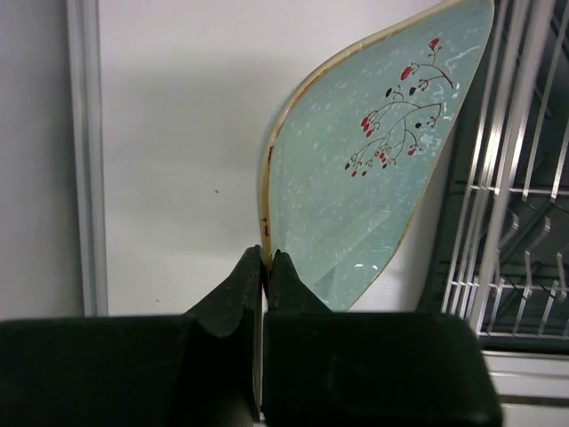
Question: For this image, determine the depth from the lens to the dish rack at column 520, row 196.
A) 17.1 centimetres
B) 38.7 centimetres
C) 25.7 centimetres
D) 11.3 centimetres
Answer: B)

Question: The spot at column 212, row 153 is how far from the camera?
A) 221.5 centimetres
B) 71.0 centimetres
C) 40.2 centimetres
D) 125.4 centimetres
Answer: C)

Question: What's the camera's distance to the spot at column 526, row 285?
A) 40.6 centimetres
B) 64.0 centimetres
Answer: A)

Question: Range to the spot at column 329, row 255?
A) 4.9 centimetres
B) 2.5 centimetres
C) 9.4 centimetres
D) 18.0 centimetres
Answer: D)

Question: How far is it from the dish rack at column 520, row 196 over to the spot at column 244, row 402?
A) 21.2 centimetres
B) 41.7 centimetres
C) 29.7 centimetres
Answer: B)

